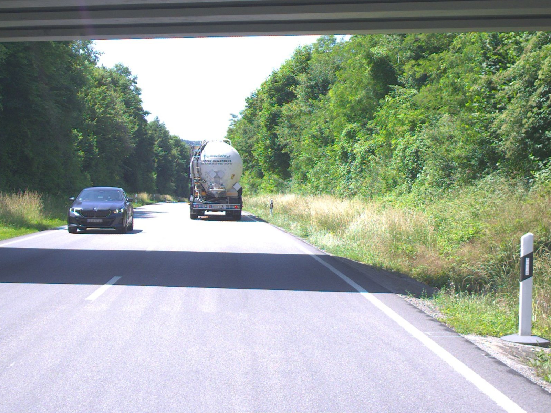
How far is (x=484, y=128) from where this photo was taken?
3805 cm

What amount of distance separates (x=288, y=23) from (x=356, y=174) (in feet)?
130

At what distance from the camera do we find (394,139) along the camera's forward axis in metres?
57.5

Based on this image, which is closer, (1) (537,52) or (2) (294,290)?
(2) (294,290)

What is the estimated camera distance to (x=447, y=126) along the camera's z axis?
42474 millimetres

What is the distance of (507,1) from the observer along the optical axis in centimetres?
2214

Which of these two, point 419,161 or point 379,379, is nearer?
point 379,379

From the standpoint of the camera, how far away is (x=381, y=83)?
6234 cm

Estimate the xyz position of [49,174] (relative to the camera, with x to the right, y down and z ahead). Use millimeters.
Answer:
(-13890, -1950, 72447)

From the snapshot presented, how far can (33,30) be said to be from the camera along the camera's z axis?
1047 inches

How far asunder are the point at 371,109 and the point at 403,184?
13062mm

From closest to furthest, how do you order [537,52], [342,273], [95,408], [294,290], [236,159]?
[95,408]
[294,290]
[342,273]
[537,52]
[236,159]

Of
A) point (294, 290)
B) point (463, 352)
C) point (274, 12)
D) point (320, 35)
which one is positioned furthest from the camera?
point (320, 35)

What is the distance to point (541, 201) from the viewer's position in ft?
89.7

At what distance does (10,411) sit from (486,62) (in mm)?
30748

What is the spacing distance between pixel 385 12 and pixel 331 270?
510 centimetres

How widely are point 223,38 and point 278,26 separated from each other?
1.52 m

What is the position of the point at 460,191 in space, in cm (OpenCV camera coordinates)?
(647, -53, 4130)

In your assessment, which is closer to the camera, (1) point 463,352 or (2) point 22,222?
(1) point 463,352

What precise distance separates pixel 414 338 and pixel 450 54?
39.2m

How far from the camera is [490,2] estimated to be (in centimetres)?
2221

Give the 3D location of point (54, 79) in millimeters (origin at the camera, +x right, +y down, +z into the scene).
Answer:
(-13381, -7639, 71118)

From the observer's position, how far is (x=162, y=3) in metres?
21.8
